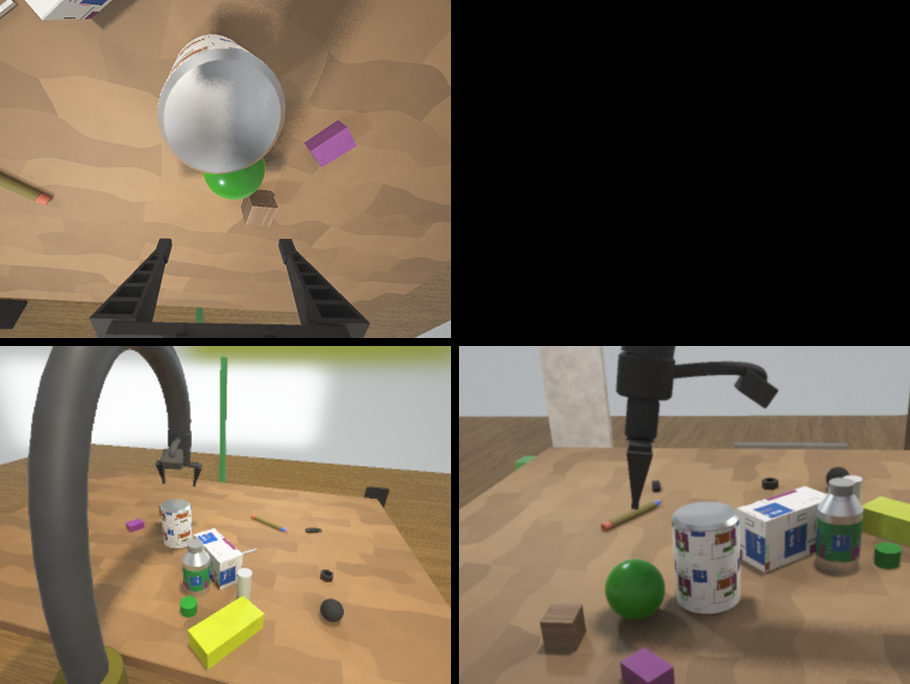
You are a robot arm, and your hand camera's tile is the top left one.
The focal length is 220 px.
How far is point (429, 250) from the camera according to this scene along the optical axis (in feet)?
1.418

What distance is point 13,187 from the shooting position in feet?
0.798

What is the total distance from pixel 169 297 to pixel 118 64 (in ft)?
1.439

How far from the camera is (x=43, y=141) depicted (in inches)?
9.07

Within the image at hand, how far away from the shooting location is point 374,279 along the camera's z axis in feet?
1.571

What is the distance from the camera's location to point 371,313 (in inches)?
22.91

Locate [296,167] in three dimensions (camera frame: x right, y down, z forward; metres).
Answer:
(0.089, -0.001, 0.287)

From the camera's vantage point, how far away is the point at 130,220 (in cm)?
30.8

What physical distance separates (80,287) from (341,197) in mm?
487

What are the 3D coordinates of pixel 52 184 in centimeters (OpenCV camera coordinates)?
(-21.6, 2.1, 26.0)

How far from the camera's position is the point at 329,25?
20.6 cm

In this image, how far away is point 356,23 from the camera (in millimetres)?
207

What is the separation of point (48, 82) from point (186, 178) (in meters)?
0.168

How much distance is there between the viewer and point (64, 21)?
0.179 meters

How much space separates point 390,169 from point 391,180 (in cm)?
2.3

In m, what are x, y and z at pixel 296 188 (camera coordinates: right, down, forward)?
(0.096, 0.030, 0.308)

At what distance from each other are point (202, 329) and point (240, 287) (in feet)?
1.339
